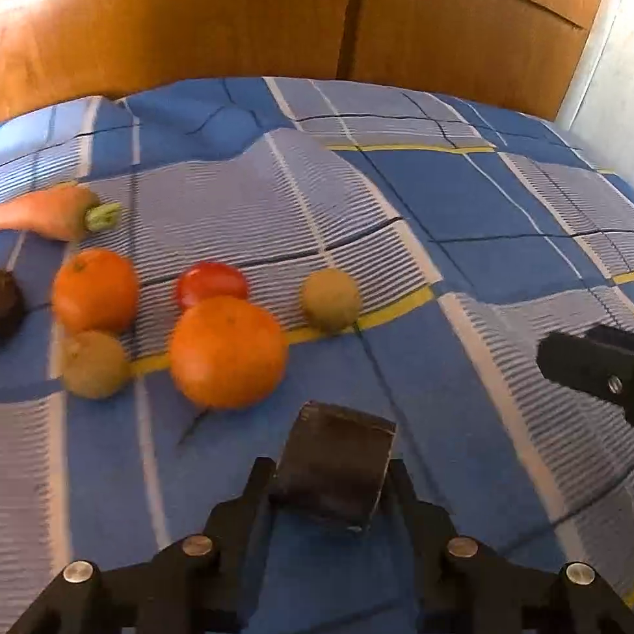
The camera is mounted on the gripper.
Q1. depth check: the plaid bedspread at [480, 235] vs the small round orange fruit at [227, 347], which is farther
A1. The plaid bedspread.

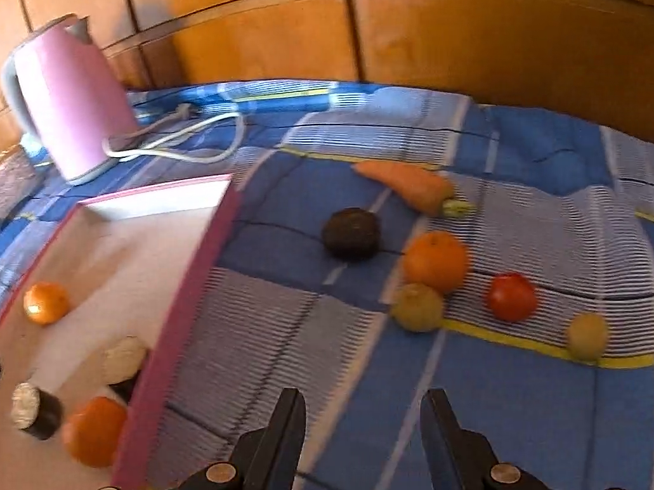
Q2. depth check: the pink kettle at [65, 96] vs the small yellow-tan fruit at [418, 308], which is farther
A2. The pink kettle.

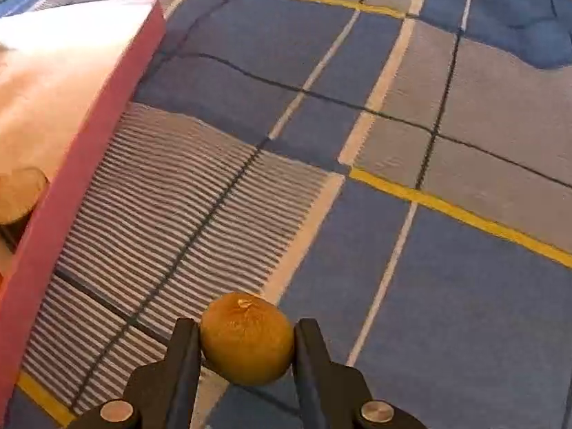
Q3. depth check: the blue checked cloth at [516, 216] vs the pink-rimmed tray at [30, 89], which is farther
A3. The pink-rimmed tray.

